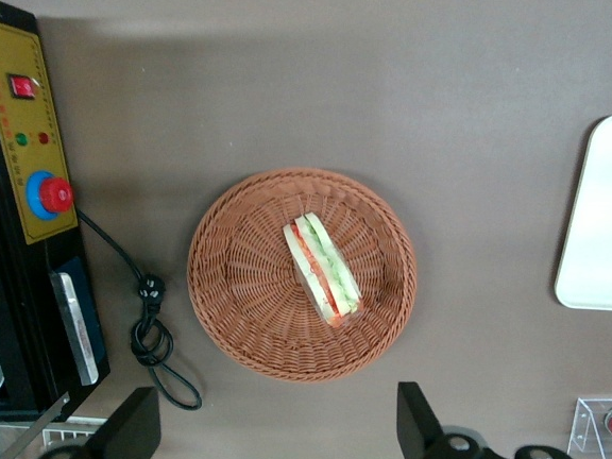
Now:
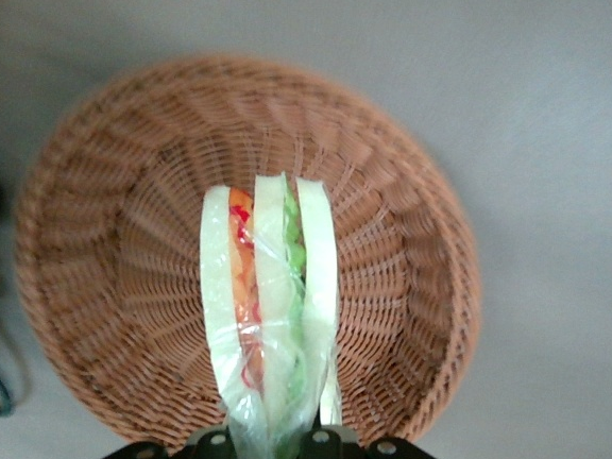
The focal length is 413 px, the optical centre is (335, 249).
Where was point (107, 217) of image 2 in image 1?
[221, 269]
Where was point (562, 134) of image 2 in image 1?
[412, 142]
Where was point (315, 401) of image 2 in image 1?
moved
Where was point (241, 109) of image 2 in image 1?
[267, 193]
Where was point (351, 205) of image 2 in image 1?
[332, 214]
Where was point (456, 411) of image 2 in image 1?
[434, 298]
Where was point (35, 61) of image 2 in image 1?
[163, 211]
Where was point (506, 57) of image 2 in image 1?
[370, 122]
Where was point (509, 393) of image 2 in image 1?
[456, 276]
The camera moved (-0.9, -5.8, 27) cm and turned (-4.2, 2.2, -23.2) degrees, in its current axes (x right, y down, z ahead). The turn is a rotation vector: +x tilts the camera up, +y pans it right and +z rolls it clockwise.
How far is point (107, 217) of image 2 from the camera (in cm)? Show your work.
Same point in image 1: (221, 269)
Lens distortion: small
Without the rotation = (221, 269) rotated by (4.2, -2.2, 23.2) degrees = (211, 189)
Shift in x = 211 − 107 = 104 px
Pixels from centre = 211 − 335 = -124 px
Depth = (focal length × move right − pixels from centre × move ahead) / shift = (413 × (-0.9) − (-124) × 27) / 104 = (-371.7 − (-3348)) / 104 = 2976.3 / 104 = 28.6 cm
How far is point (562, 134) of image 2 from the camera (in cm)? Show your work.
Same point in image 1: (412, 142)
Lens distortion: small
Without the rotation = (412, 142) rotated by (4.2, -2.2, 23.2) degrees = (440, 148)
Shift in x = 440 − 562 = -122 px
Pixels from centre = 440 − 335 = 105 px
Depth = (focal length × move right − pixels from centre × move ahead) / shift = (413 × (-0.9) − 105 × 27) / (-122) = (-371.7 − 2835) / (-122) = -3206.7 / (-122) = 26.3 cm
